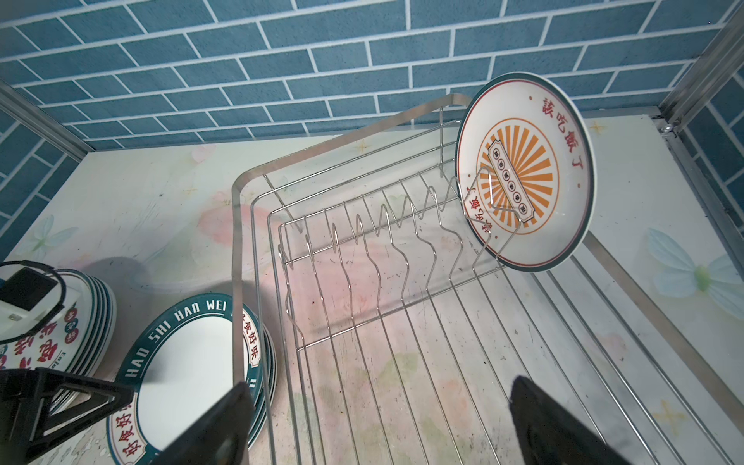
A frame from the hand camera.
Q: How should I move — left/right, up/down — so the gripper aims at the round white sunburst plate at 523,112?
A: The alignment correction needed for the round white sunburst plate at 523,112 in the tool frame is 13 cm right and 8 cm up.
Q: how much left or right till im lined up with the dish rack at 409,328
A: Lining my fingers up with the dish rack at 409,328 takes a sideways move of 4 cm right.
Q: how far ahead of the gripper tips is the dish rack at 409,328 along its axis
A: The gripper's remaining advance to be level with the dish rack at 409,328 is 18 cm.
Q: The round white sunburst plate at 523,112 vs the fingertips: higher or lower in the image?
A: In the image, the round white sunburst plate at 523,112 appears higher than the fingertips.
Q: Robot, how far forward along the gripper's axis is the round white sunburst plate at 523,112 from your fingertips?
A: Counting only the direction the gripper points, the round white sunburst plate at 523,112 is ahead of the jaw tips by 20 cm.
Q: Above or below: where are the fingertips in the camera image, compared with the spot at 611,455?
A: In the camera image, the fingertips are above the spot at 611,455.
